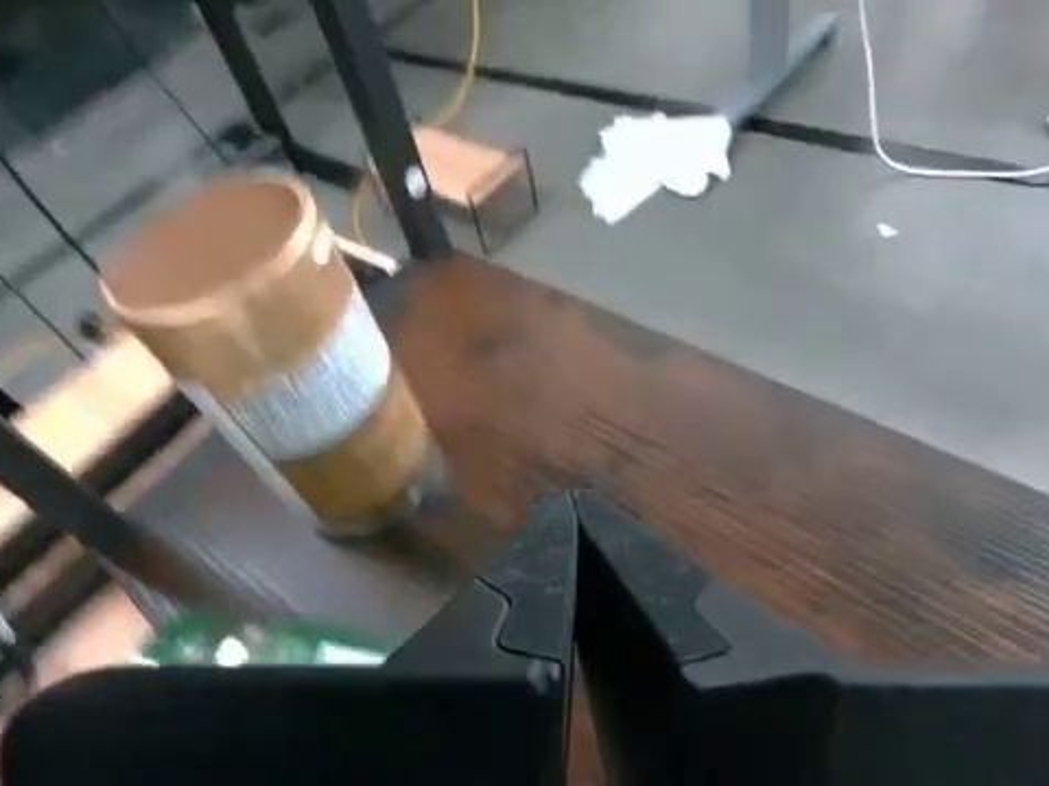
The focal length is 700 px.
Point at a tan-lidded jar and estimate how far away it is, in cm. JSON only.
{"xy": [263, 350], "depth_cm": 17.7}
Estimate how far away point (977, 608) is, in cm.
18.9
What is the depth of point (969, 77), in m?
1.843
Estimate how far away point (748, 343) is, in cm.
144.5
